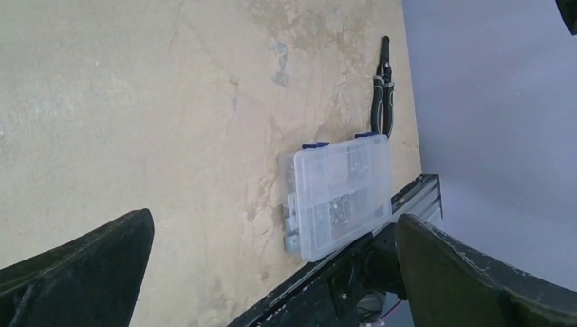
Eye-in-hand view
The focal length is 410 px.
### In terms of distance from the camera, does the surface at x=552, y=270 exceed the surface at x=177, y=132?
yes

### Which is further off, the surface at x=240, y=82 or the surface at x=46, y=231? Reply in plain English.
The surface at x=240, y=82 is more distant.

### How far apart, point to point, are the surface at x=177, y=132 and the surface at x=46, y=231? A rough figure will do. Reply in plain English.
approx 142 mm

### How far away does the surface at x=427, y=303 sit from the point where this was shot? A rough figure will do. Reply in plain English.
Estimated at 113 mm.

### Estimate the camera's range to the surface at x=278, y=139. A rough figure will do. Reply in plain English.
507 mm, roughly.

